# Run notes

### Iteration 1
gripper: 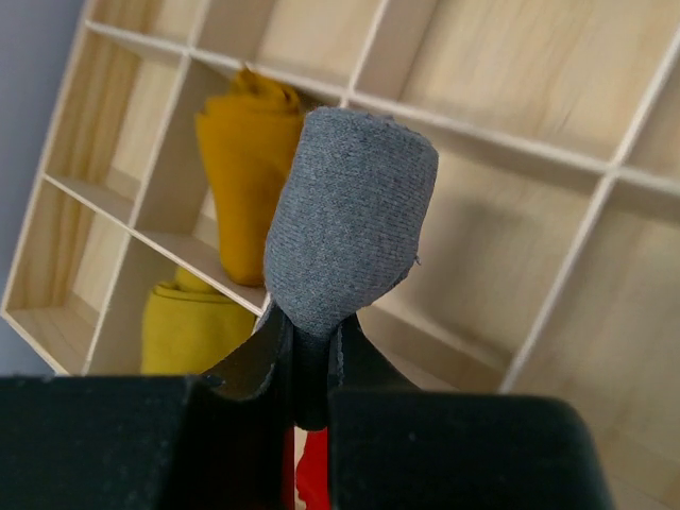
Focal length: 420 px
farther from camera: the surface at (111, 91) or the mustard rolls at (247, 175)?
surface at (111, 91)

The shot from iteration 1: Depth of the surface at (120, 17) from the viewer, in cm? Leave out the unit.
29.3


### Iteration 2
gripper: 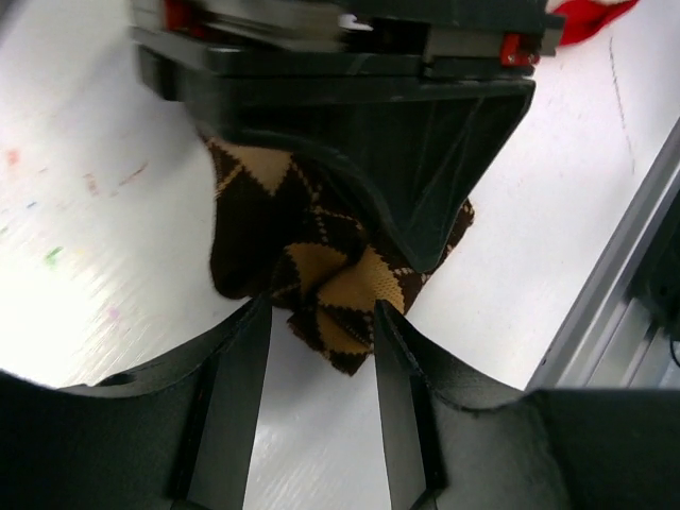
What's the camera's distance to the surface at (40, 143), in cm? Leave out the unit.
15.5

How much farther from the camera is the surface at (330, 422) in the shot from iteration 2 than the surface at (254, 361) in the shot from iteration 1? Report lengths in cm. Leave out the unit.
9.9

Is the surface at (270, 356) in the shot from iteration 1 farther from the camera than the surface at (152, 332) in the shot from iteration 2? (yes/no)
No.

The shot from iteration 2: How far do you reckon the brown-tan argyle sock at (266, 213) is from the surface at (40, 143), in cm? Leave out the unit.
8.8

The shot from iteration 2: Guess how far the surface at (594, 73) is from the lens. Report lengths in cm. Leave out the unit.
25.3

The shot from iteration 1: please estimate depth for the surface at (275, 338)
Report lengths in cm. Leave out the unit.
10.2

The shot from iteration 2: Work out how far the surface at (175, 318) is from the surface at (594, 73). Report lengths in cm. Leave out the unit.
27.6

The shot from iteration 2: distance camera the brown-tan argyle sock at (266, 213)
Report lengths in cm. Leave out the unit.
17.2

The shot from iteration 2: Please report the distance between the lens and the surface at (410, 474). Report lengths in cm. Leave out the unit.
7.6

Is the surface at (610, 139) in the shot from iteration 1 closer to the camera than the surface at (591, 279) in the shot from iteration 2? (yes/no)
Yes.

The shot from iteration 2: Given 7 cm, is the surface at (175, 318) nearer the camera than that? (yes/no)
No.

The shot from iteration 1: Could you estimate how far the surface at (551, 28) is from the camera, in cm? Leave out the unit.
18.9

